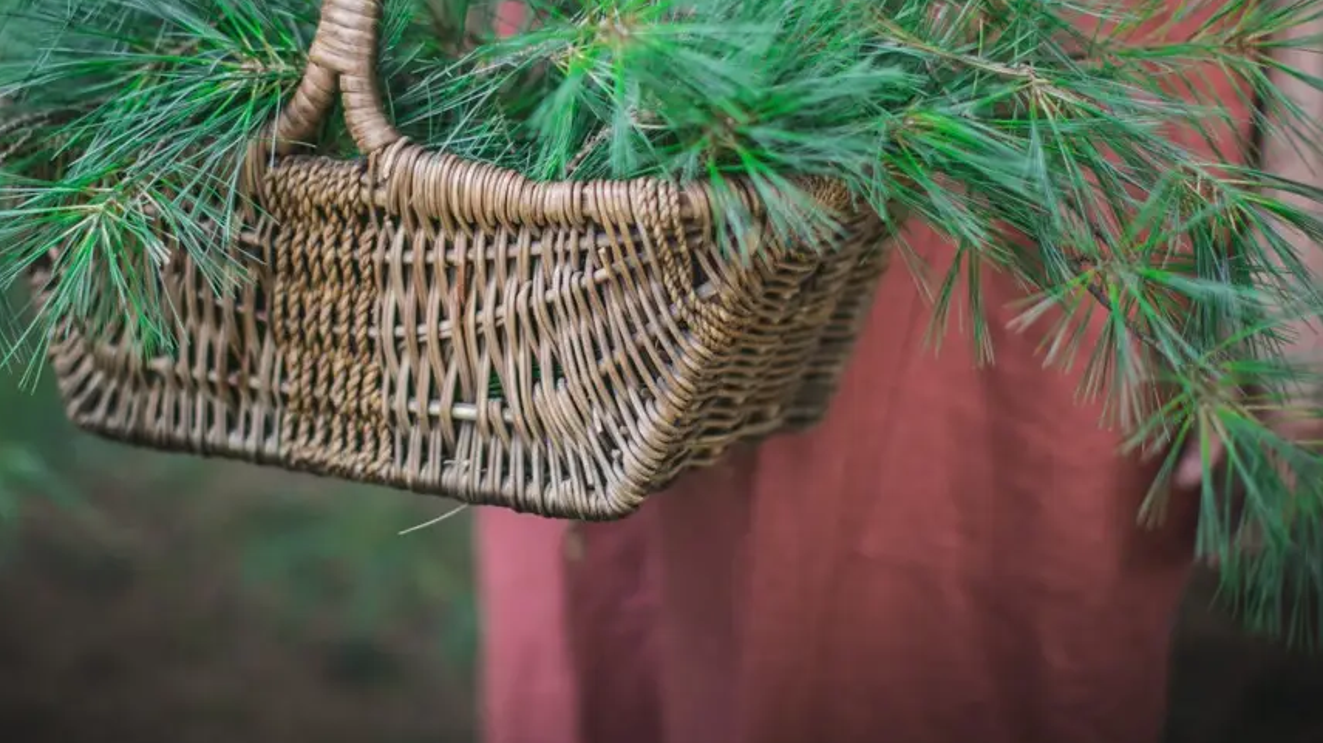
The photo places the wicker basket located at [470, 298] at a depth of 93 centimeters.
